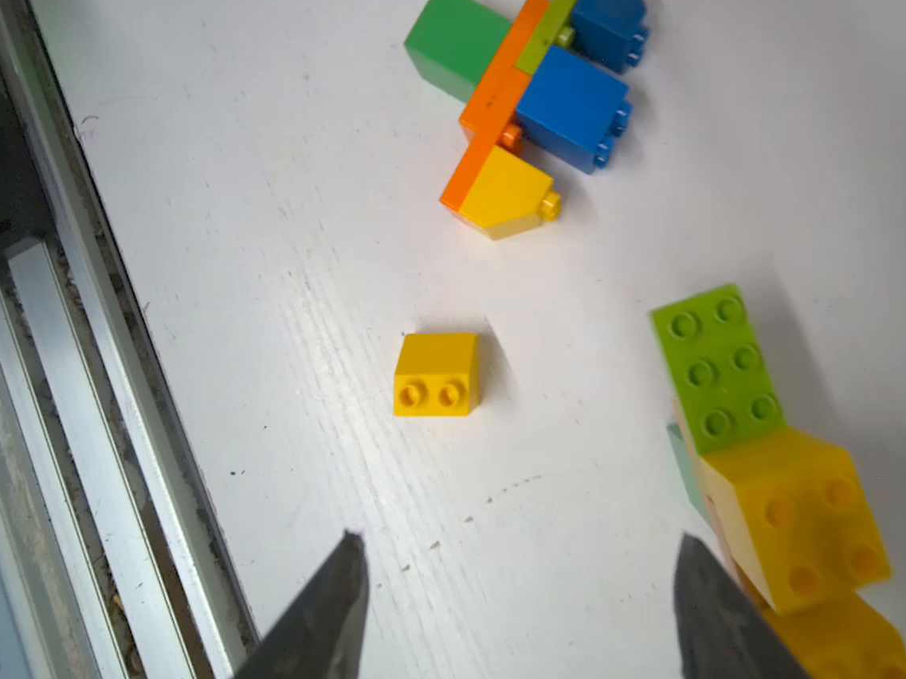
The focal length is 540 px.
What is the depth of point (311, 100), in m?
0.270
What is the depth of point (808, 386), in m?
0.235
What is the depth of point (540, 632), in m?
0.233
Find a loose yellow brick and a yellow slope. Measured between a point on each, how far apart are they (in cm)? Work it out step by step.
Loose yellow brick: at (436, 375), depth ≈ 22.0 cm
Yellow slope: at (503, 194), depth ≈ 22.5 cm
Gap across the image ≈ 7.5 cm
Depth gap = 22.5 − 22.0 = 0.5 cm
Total distance = √(gap across the image² + depth gap²) = √(7.5² + 0.5²) = 7.5 cm
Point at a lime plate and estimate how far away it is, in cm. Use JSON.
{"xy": [717, 367], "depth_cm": 18.5}
